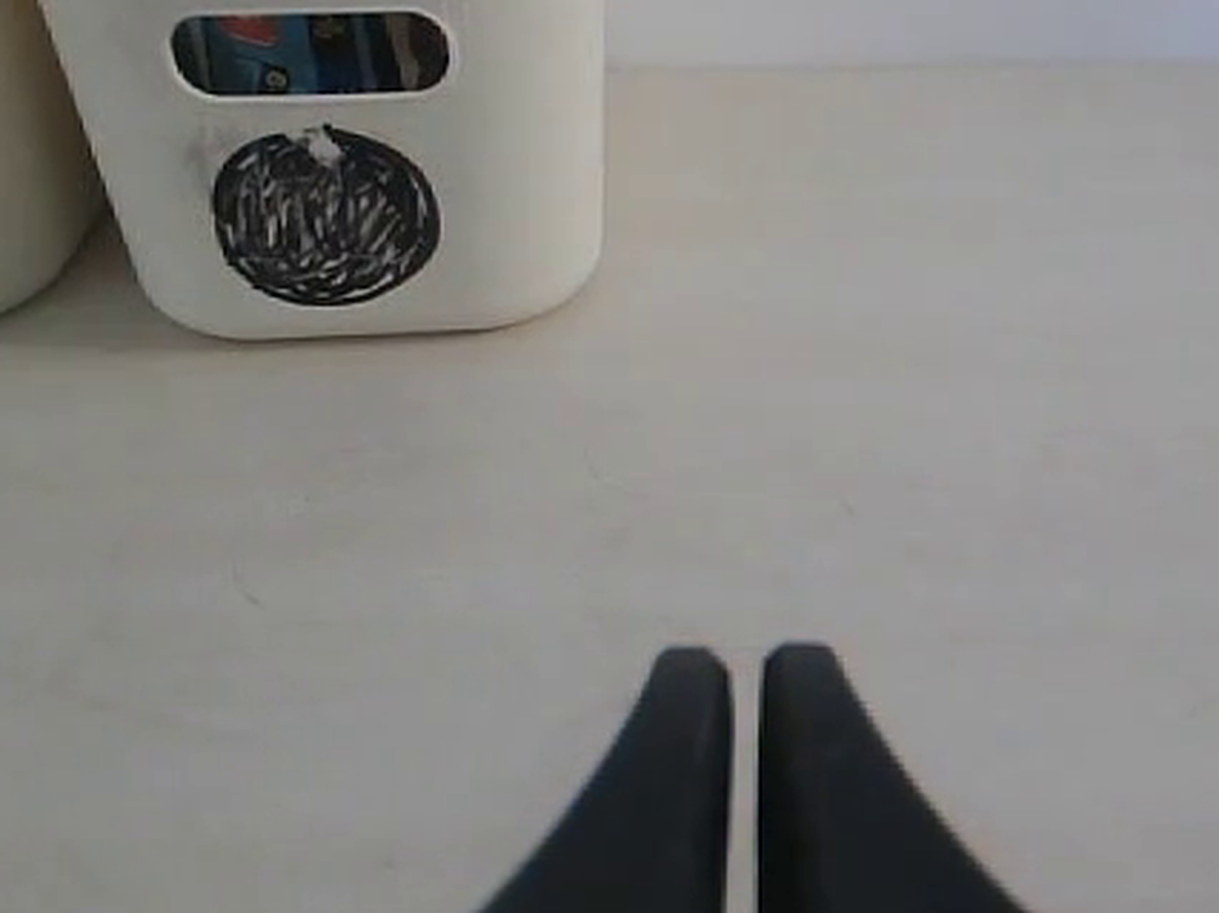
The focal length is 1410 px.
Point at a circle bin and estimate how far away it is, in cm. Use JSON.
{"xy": [476, 170], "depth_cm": 44.0}
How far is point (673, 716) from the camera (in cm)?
10.3
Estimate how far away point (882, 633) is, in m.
0.37
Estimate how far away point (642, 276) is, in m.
0.52
